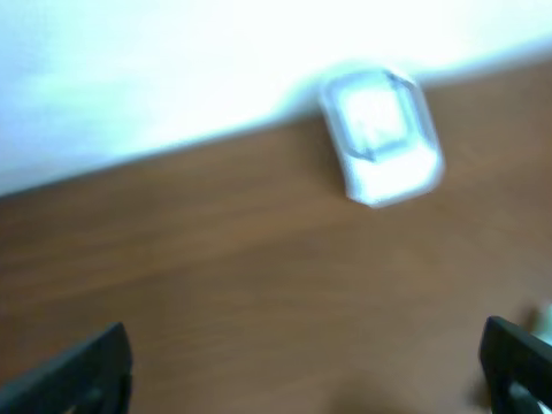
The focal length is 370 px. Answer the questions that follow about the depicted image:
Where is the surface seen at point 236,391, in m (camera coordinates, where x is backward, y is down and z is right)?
(-0.393, 0.193, -0.041)

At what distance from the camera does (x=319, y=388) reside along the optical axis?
0.383m

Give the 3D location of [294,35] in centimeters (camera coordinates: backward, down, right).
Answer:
(-36.9, -17.1, 1.9)

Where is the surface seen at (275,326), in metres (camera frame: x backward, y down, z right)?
(-0.407, 0.129, 0.000)

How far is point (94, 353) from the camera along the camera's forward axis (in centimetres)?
8.2

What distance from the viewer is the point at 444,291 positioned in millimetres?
393

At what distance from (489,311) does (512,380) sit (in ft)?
1.184

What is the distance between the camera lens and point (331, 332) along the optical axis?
397 millimetres

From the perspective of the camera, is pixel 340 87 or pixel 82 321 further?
pixel 82 321

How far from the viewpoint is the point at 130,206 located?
47.3 cm

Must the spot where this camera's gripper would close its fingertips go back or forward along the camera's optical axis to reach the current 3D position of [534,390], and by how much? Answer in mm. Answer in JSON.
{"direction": "back", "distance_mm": 26}

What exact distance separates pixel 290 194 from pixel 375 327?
178mm

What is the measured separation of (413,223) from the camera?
419mm

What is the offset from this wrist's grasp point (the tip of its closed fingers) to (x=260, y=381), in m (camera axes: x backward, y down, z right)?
(-0.298, 0.149, -0.023)

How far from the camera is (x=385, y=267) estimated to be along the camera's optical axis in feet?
1.342

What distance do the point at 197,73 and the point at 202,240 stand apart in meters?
0.186

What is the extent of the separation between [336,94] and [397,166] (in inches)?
3.91

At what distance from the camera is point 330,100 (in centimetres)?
38.5

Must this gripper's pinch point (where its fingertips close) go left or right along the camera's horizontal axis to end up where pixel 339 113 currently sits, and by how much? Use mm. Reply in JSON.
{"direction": "right", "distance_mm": 59}

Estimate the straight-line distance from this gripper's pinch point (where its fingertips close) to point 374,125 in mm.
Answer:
326

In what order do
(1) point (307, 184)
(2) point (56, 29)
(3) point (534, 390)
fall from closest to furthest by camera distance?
1. (3) point (534, 390)
2. (2) point (56, 29)
3. (1) point (307, 184)

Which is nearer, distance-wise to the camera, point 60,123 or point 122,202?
point 60,123

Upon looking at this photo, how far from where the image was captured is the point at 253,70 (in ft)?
1.323

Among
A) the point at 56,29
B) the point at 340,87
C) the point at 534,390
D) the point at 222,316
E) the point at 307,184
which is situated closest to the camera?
the point at 534,390

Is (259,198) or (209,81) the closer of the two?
(209,81)

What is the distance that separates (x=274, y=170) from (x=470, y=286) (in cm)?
26.2

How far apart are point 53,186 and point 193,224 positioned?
193 millimetres
